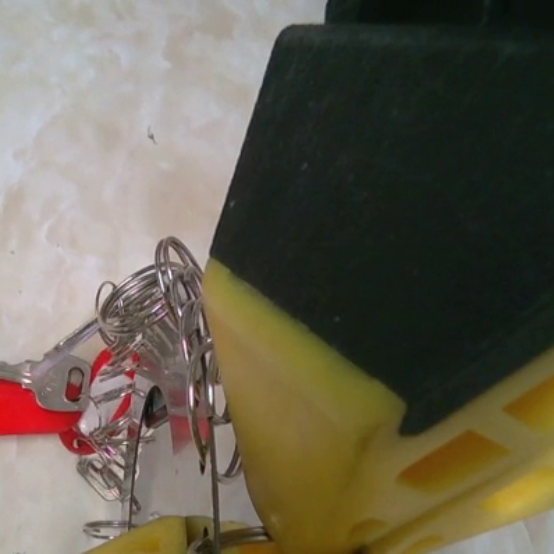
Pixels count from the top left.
Moving sideways, through which edge could the red tag near <7, 412> leave the frame only after the longer trip: right or left?
Right.
Relative to the silver key near <21, 372>, which way, right or left in the camera view, is the gripper's sideways misalignment?
Right.
To push the silver key near <21, 372> aside, should the gripper travel along the right or left part of the frame?
Left.
